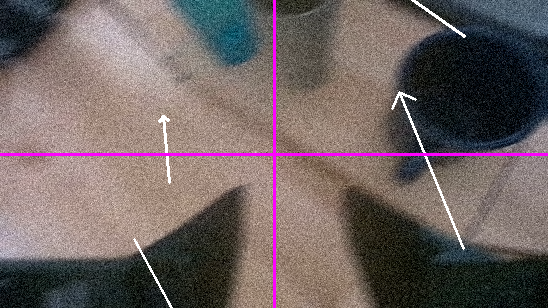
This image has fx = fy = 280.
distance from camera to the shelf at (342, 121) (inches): 12.2
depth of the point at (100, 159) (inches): 16.0
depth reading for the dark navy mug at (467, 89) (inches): 10.8
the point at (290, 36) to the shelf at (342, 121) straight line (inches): 4.5
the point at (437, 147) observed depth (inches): 8.7
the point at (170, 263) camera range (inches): 1.6
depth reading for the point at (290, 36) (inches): 9.2
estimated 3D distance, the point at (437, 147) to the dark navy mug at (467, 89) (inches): 3.9
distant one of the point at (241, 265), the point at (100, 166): point at (100, 166)
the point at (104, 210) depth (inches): 14.9
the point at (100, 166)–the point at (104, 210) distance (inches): 2.6
